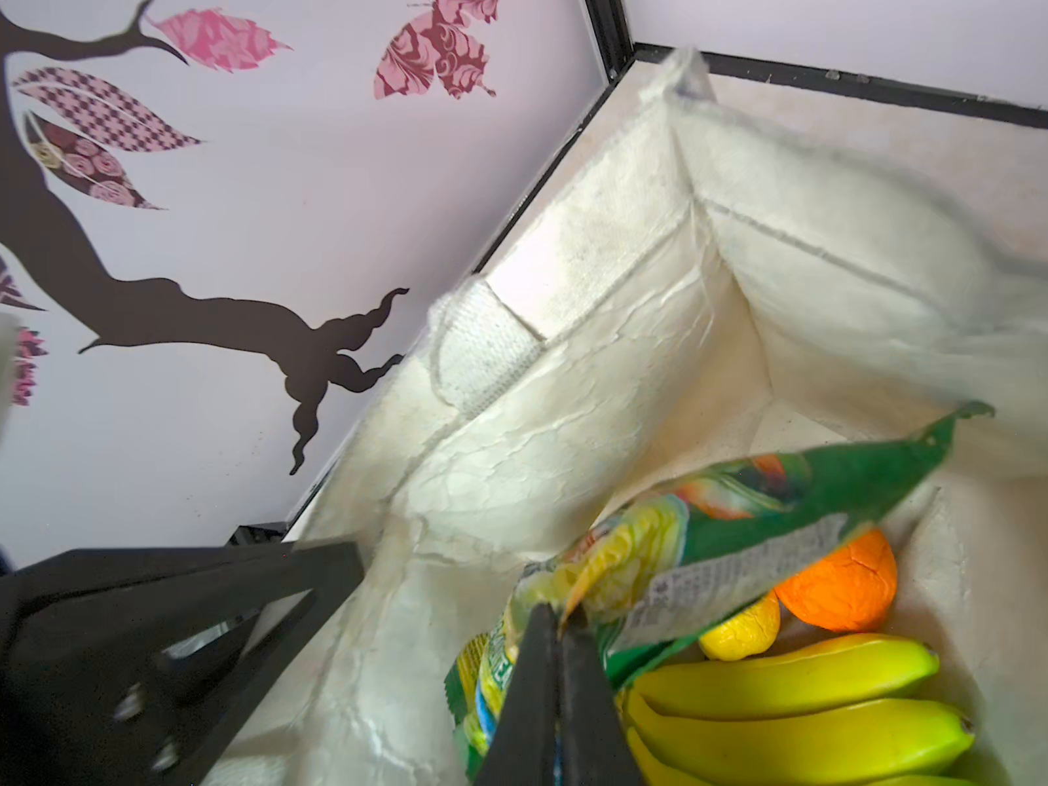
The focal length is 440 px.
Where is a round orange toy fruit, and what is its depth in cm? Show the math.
Location: (838, 596)
Edge pixels: (803, 620), (896, 566)
Apparent size = √((896 − 803)² + (620 − 566)²) = 108 px
Real size ≈ 5.8 cm
Depth = focal length × real size / apparent size = 440 × 5.8 / 108 = 23.6 cm
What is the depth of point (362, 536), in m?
0.168
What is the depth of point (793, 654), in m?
0.252
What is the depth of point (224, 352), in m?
0.429
